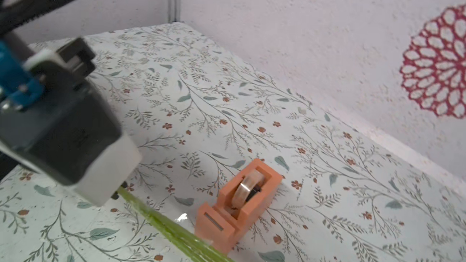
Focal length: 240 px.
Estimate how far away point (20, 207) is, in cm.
29.2
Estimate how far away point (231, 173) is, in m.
0.380
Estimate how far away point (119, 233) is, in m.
0.288
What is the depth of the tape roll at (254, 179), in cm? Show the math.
Real span ≈ 4.9 cm
Edges: (231, 205), (260, 173)
Apparent span = √((260 − 231)² + (205 − 173)²) = 43 px
Distance from the camera = focal length × real span / apparent span = 240 × 4.9 / 43 = 27.3 cm
